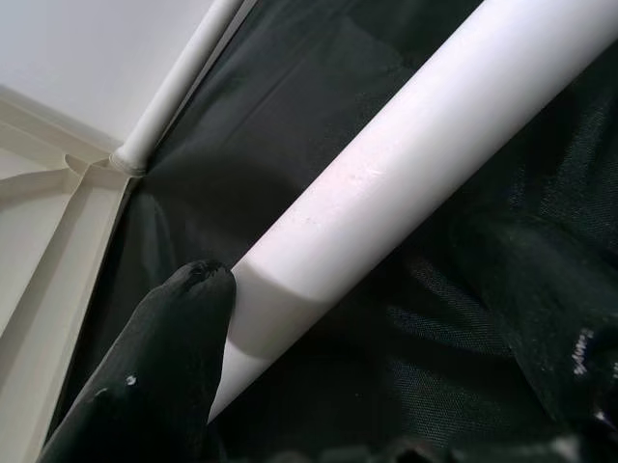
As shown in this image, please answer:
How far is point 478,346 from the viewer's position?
0.098 metres

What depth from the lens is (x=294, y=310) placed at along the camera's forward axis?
9.8 centimetres

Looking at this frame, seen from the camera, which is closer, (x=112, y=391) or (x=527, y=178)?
(x=112, y=391)

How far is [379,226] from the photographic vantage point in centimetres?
9.0

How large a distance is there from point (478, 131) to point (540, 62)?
0.055 ft

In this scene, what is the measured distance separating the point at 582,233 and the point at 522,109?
0.111 feet

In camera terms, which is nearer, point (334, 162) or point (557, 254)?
point (557, 254)

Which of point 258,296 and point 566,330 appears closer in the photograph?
point 566,330

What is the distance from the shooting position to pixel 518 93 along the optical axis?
0.079 metres

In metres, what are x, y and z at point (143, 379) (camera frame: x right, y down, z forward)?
(-0.026, 0.024, 0.060)

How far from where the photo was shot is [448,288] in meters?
0.106

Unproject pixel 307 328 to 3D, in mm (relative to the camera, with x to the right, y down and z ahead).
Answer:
(-1, 27, 105)

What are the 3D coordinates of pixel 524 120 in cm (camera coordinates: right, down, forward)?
(4.7, -2.3, 8.4)

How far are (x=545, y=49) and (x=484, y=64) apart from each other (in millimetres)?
11

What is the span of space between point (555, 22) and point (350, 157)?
48 mm

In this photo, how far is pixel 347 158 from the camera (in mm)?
93

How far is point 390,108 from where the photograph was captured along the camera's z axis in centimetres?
9.2

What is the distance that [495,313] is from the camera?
8.2 centimetres

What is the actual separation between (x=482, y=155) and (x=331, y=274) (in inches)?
1.71

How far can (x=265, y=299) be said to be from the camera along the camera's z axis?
3.87 inches
